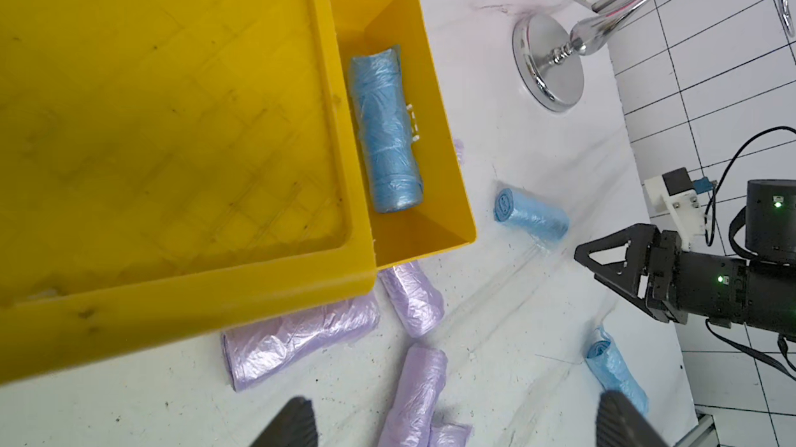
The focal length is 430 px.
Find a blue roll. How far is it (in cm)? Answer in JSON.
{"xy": [376, 81], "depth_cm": 30.7}
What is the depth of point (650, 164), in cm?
81.8
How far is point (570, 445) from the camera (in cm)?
48.9
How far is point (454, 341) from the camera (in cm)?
42.3
